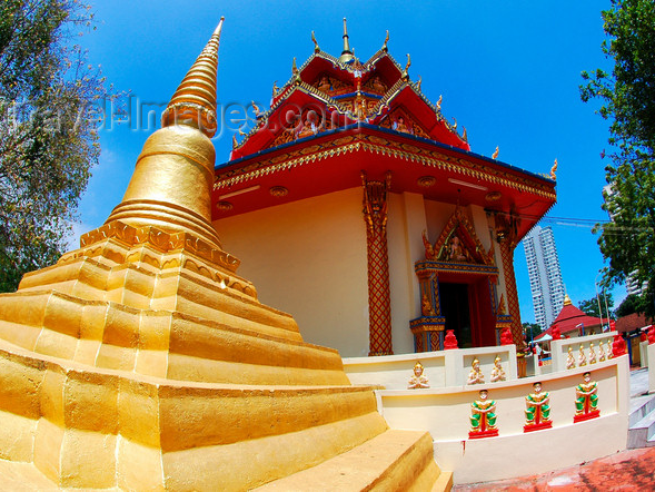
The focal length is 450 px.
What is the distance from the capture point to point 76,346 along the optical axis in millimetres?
2471

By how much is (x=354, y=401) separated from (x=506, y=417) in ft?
5.28

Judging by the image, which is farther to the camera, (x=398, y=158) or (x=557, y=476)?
(x=398, y=158)

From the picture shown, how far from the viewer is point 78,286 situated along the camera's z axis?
9.84 feet

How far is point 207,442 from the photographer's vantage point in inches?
76.6

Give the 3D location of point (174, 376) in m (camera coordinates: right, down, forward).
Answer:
(-0.81, 0.69, 2.35)

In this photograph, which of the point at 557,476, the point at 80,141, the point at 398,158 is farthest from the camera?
the point at 80,141

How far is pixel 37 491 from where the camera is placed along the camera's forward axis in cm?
151

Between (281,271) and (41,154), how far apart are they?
205 inches

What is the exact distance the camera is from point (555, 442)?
13.9ft

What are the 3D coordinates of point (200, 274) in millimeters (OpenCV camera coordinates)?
(-1026, 228, 3607)

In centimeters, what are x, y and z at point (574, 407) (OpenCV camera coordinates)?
(243, 159, 444)

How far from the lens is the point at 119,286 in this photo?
3066 mm

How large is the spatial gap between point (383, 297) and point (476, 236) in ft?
8.44

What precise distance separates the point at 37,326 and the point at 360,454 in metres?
2.12

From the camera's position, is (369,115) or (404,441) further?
(369,115)

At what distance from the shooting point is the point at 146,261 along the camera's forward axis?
11.3 feet

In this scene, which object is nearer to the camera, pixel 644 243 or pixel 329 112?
pixel 329 112

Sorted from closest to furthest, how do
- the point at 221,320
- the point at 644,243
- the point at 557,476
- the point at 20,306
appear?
1. the point at 20,306
2. the point at 221,320
3. the point at 557,476
4. the point at 644,243

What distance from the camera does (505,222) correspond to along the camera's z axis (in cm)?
957

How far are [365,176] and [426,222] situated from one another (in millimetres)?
1675

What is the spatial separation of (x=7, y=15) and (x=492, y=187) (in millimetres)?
9498

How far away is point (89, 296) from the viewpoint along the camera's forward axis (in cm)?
297
